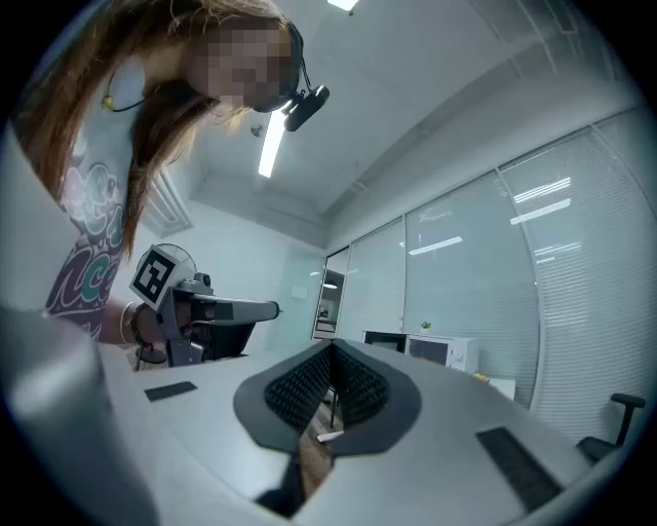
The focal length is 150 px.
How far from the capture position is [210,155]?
6.943ft

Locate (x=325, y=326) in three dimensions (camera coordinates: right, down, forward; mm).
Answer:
(-109, 1270, 3061)

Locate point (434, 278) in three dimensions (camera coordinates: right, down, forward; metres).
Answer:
(0.872, 0.122, 1.164)

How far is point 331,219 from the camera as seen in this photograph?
3.543 m

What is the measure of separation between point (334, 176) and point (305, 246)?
1.455m

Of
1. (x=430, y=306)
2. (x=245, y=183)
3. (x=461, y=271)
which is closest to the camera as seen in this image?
(x=461, y=271)

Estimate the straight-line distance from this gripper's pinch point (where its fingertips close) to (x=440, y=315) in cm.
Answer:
129.5

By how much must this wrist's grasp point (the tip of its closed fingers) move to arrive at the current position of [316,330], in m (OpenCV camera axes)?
(-0.288, 1.282, 2.891)

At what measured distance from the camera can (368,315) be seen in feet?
5.642

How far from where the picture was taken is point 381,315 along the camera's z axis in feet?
5.089

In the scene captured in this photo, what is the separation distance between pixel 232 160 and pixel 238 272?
6.851ft

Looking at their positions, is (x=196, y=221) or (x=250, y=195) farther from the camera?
(x=250, y=195)

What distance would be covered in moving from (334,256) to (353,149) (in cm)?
192.7

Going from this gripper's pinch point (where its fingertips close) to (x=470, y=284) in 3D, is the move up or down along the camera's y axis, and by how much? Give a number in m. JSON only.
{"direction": "down", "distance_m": 0.087}

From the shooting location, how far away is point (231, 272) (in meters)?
2.470

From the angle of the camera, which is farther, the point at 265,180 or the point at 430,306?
the point at 265,180

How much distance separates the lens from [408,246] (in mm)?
1517

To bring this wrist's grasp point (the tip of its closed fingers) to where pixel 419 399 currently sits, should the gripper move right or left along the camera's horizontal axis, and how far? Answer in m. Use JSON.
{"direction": "right", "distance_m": 0.047}

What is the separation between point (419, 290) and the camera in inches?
49.81

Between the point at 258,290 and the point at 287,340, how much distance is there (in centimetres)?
107.6

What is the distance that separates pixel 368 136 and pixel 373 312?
222.4cm

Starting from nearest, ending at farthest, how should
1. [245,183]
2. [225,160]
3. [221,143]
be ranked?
[221,143] < [225,160] < [245,183]

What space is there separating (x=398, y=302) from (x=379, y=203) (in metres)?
1.456

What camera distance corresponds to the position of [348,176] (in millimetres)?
2266

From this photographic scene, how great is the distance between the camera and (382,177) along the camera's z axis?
2.247 metres

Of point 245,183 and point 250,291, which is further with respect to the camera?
point 245,183

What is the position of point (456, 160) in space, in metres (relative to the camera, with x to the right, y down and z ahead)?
(1.273, -1.057, 1.147)
